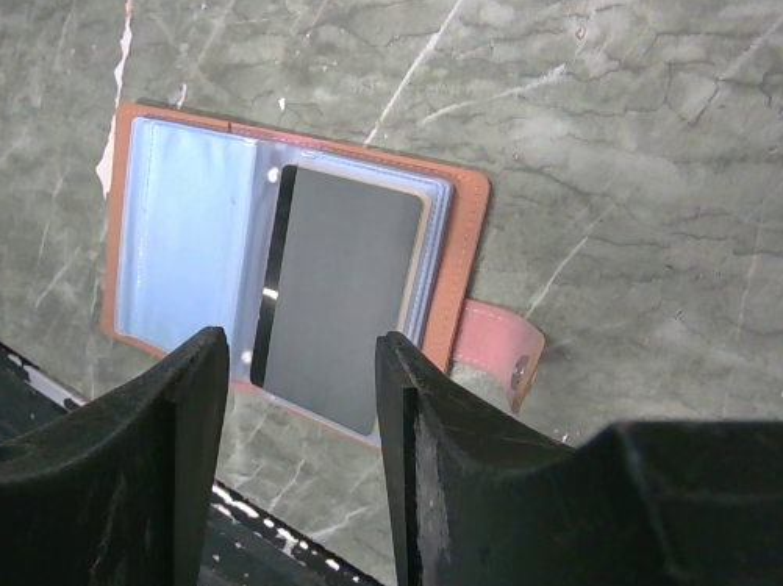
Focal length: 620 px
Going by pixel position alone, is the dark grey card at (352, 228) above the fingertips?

yes

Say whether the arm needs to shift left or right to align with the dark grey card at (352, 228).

right

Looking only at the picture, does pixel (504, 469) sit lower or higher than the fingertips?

lower

